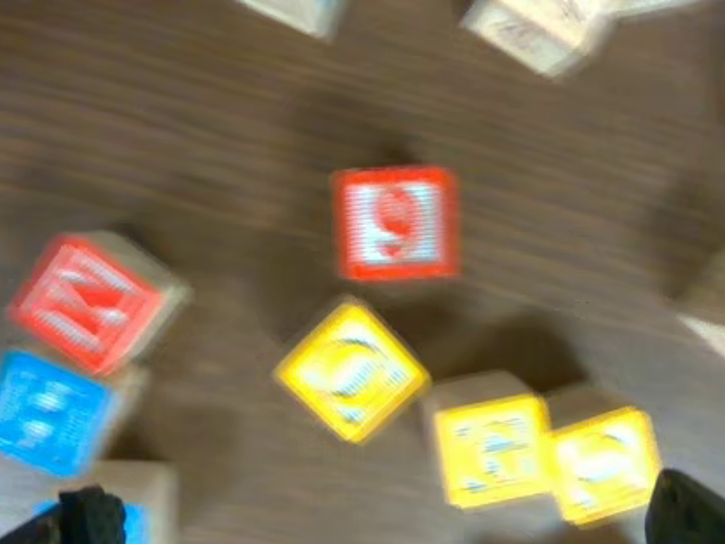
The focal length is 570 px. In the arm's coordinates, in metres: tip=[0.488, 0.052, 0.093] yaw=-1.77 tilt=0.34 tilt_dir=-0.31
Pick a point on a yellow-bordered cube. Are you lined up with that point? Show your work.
Yellow-bordered cube: at (349, 372)
Spot straight below the gripper: (354, 402)
Offset right in the image ≈ -0.002 m
Offset up in the image ≈ 0.009 m
Image right, in the arm's axes = (cos(yaw), sin(yaw)) = (cos(-1.77), sin(-1.77)) = (-0.198, -0.980)
Image up, in the arm's axes = (-sin(yaw), cos(yaw)) = (0.980, -0.198)
Move = offset right × image right + offset up × image up = -0.002 × (-0.198, -0.980) + 0.009 × (0.980, -0.198) = (0.009, 0.000) m
New position = tip + move = (0.488, 0.052) + (0.009, 0.000) = (0.497, 0.052) m
Length of the move = √(0.009² + 0.000²) = 0.009 m
Lined up (within 0.02 m)? 0.009 < 0.02, so yes
